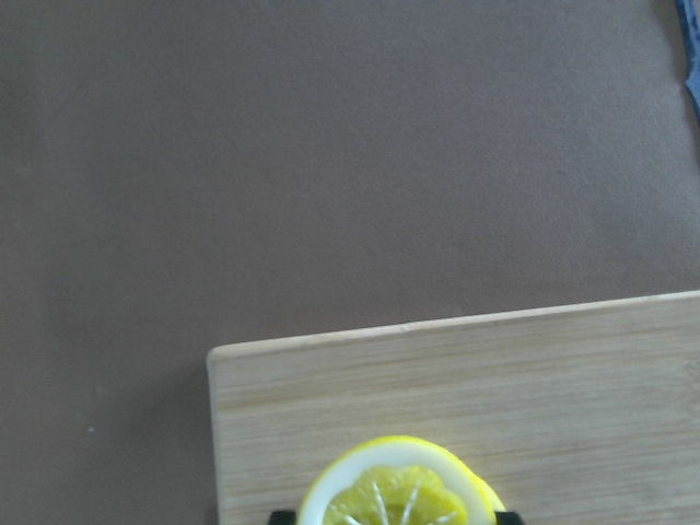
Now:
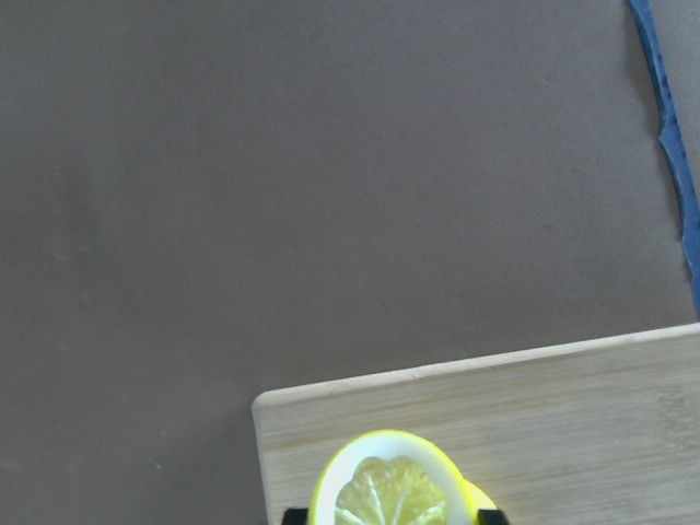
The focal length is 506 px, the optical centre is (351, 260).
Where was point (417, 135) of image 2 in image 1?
[418, 62]
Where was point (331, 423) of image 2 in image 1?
[302, 381]
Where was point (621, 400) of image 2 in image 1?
[642, 367]
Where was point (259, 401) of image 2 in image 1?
[216, 353]
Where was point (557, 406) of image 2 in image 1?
[568, 370]
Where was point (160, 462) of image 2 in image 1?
[93, 424]
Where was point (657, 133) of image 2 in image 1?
[685, 77]
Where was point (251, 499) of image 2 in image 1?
[200, 472]
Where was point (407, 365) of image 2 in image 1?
[394, 322]
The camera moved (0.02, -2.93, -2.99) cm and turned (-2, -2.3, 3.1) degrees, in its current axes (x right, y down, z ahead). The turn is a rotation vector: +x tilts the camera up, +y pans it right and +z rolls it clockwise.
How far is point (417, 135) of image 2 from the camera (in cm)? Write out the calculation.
In image 1: (418, 62)
Lens distortion: small
Without the rotation = (418, 62) rotated by (2, 2.3, -3.1) degrees = (428, 36)
Parallax in y = 36 − 135 = -99 px
Pixels from centre = 36 − 260 = -224 px
Depth = (focal length × move down − pixels from centre × move ahead) ÷ parallax = (506 × (-2.93) − (-224) × (-2.99)) ÷ (-99) = (-1482.58 − 669.76) ÷ (-99) = -2152.34 ÷ (-99) = 21.7 cm
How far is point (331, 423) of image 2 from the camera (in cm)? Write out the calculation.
In image 1: (302, 381)
Lens distortion: small
Without the rotation = (302, 381) rotated by (2, 2.3, -3.1) degrees = (329, 364)
Parallax in y = 364 − 423 = -59 px
Pixels from centre = 364 − 260 = 104 px
Depth = (focal length × move down − pixels from centre × move ahead) ÷ parallax = (506 × (-2.93) − 104 × (-2.99)) ÷ (-59) = (-1482.58 − (-310.96)) ÷ (-59) = -1171.62 ÷ (-59) = 19.9 cm
